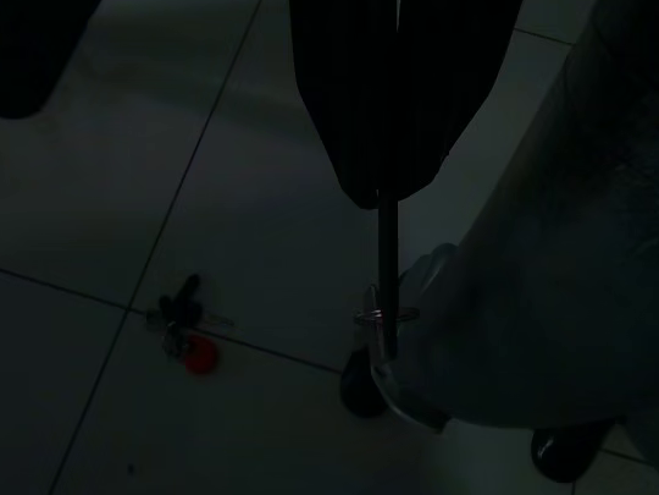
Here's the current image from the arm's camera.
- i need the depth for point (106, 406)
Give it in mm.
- 552 mm.
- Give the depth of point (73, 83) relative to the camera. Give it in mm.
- 708 mm.
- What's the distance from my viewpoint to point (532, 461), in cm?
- 54.8 cm.
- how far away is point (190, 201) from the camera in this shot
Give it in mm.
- 638 mm.
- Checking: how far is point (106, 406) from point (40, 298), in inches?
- 6.2 in.
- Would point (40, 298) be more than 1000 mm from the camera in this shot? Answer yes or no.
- No.
